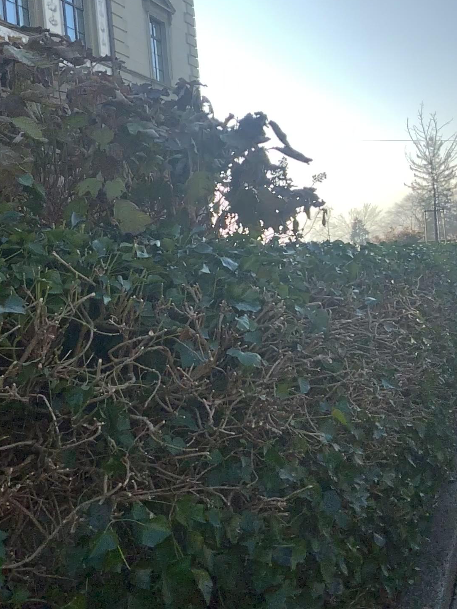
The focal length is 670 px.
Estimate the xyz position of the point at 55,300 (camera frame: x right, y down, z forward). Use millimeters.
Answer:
(-393, -9, 1516)

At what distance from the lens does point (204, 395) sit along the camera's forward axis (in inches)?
68.5

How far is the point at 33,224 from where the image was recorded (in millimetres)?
1792

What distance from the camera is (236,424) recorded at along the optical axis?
1.77 meters

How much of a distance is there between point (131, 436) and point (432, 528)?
2.45 meters

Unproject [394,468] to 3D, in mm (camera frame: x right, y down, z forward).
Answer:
(662, 654, 2749)

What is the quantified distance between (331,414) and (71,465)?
0.86 metres

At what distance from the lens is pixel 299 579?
5.56ft

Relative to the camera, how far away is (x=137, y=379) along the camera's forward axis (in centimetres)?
175

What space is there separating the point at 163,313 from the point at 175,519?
1.70 ft

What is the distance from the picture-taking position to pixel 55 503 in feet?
4.98

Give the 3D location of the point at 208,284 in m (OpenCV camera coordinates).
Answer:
(-0.06, -0.05, 1.84)

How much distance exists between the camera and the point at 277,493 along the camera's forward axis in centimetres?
169

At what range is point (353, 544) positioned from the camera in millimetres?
2066

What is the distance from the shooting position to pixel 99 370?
1.57 metres
